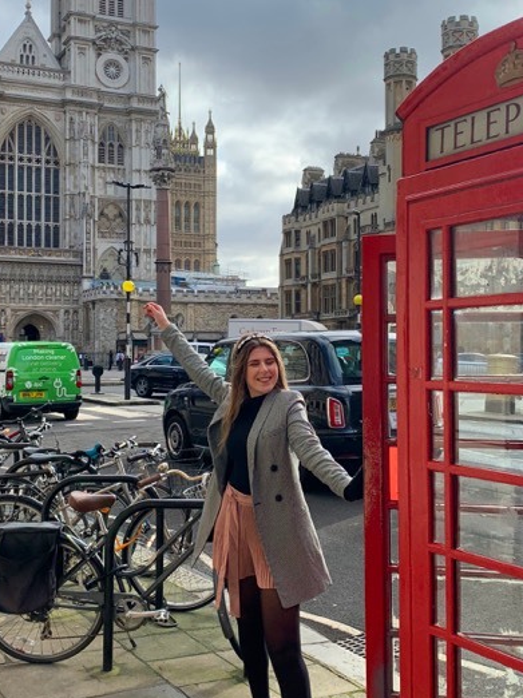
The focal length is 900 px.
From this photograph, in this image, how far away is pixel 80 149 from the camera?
7081 cm

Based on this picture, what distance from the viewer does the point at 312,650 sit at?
4.97m

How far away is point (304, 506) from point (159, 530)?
2.14 m

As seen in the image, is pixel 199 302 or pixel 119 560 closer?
pixel 119 560

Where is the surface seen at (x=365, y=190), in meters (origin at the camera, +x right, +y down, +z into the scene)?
(7.29, -11.09, 62.47)

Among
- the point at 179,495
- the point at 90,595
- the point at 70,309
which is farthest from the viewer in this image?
the point at 70,309

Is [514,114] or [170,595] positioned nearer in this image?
[514,114]

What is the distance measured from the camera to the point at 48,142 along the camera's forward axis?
71.7 m

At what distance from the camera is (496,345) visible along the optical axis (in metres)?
2.30

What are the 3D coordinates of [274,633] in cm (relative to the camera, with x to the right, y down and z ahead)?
(5, 105, 333)

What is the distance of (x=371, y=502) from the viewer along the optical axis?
2.88 metres

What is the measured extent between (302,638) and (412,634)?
284 centimetres

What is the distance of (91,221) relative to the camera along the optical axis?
70.7 m

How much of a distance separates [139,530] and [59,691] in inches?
47.1

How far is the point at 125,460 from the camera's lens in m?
6.63

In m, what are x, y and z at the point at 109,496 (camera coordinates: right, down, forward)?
(-0.85, 0.82, 5.01)

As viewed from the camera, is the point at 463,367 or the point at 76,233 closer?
the point at 463,367

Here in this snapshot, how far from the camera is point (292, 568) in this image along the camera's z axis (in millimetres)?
3275

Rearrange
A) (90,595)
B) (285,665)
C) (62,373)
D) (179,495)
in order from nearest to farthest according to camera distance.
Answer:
(285,665) → (90,595) → (179,495) → (62,373)

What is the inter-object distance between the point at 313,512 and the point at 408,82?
4992 centimetres

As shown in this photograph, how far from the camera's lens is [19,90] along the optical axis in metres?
69.8

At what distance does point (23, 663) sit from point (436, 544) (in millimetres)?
3106

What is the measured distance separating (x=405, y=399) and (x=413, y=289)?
0.30 metres
